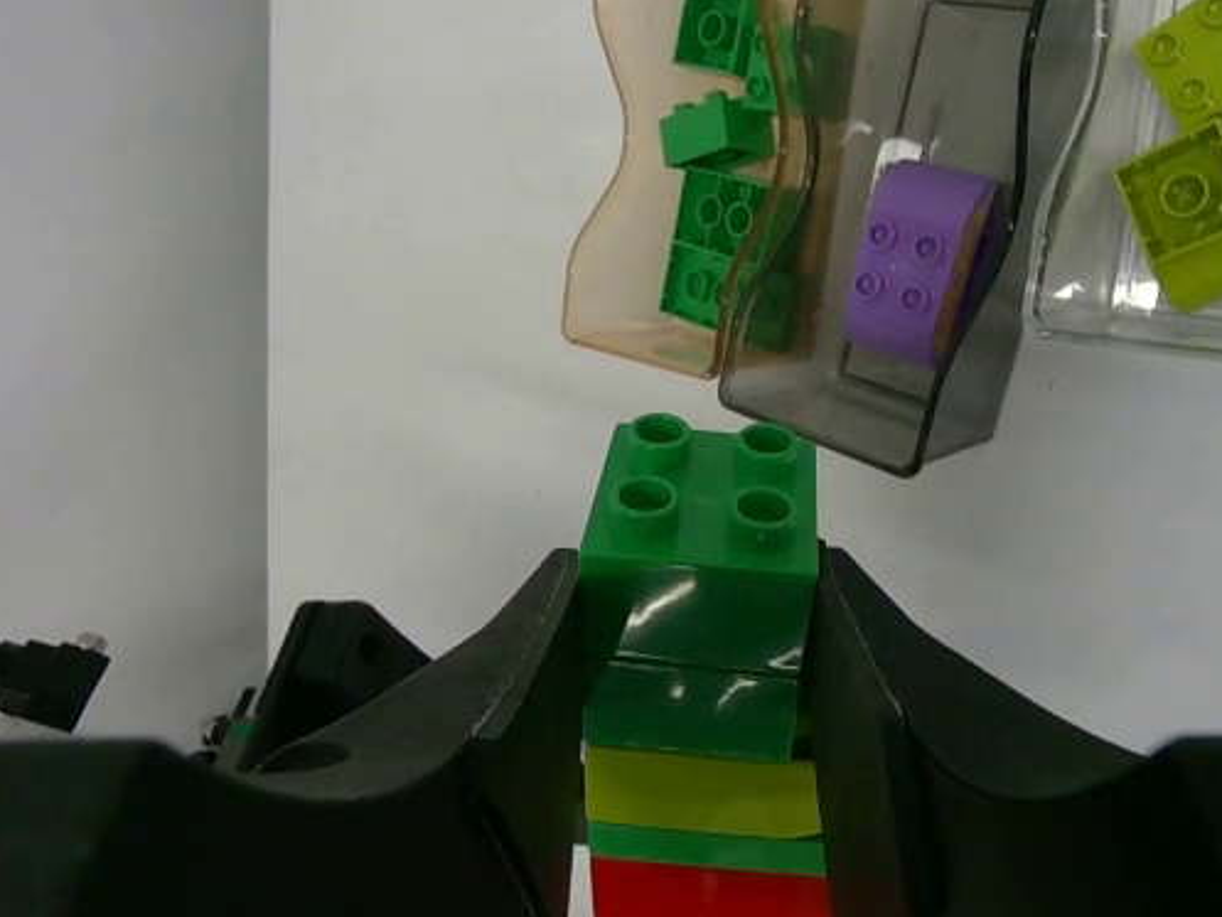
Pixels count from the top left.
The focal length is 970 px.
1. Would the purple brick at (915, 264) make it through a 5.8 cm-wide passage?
yep
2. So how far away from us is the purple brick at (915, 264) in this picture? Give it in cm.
30.0 cm
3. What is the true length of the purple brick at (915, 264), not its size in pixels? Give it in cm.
6.1 cm
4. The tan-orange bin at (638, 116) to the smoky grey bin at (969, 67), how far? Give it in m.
0.129 m
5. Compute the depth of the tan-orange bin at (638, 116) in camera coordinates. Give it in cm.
38.4 cm
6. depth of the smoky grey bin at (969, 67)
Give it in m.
0.337 m
